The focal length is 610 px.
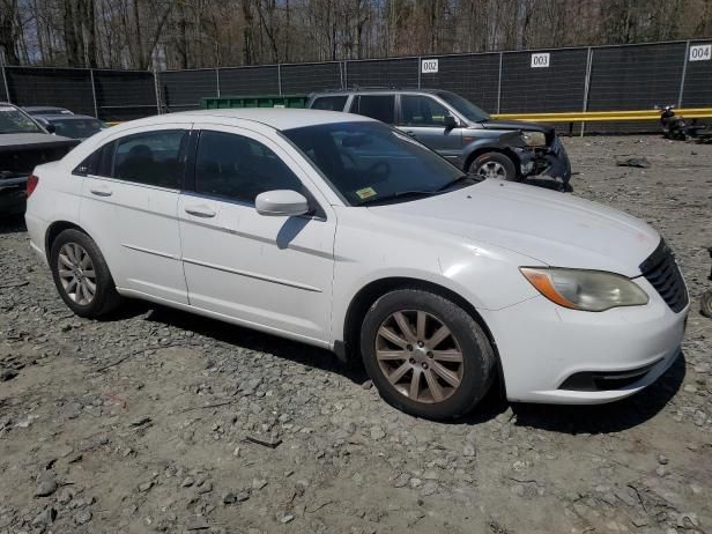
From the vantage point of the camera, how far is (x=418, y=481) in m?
2.90

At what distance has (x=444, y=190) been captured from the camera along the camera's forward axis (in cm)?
395

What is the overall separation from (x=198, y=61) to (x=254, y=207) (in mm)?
31009

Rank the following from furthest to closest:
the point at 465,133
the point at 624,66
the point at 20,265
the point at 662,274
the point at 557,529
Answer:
the point at 624,66, the point at 465,133, the point at 20,265, the point at 662,274, the point at 557,529

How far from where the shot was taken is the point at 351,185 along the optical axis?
144 inches

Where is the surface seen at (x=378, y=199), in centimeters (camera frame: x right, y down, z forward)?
(13, -40, 360)

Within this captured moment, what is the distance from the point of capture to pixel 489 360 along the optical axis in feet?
10.0

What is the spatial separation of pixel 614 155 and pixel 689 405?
39.8 ft

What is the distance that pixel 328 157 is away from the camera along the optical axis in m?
3.82

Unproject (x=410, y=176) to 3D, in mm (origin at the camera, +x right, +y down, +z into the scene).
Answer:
(362, -599, 4041)

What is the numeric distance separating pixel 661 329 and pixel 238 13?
31993mm

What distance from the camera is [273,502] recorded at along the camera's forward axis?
2.79 m

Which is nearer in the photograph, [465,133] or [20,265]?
[20,265]

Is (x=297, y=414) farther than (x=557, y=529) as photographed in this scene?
Yes

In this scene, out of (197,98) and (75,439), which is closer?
(75,439)

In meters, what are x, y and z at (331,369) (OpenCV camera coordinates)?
(-0.16, 0.67, 4.00)

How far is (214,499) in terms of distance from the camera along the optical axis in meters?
2.82

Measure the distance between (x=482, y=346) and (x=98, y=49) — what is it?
113ft

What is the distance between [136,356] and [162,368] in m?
0.29

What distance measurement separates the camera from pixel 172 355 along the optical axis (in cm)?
428

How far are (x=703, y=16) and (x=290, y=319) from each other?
89.2 ft

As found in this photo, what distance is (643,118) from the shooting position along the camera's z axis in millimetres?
17241

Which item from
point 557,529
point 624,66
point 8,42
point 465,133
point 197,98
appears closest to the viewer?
point 557,529
